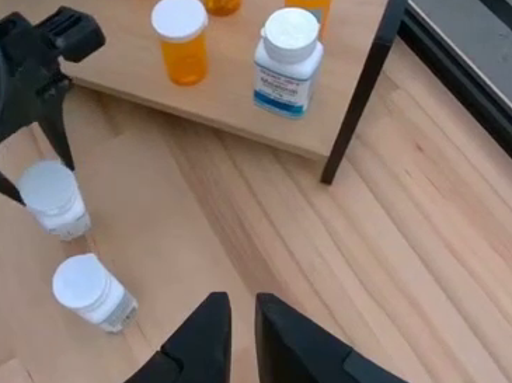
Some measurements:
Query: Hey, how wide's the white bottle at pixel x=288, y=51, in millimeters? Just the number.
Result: 50
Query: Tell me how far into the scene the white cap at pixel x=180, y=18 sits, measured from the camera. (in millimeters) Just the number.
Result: 367
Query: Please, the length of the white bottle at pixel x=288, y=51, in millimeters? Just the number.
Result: 86
